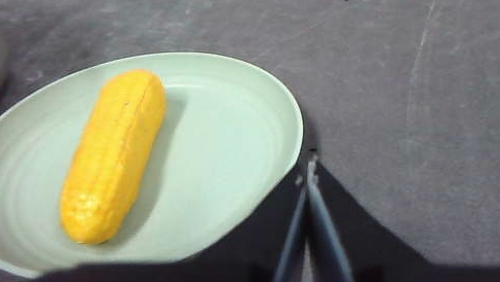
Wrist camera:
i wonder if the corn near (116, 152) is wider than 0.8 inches yes
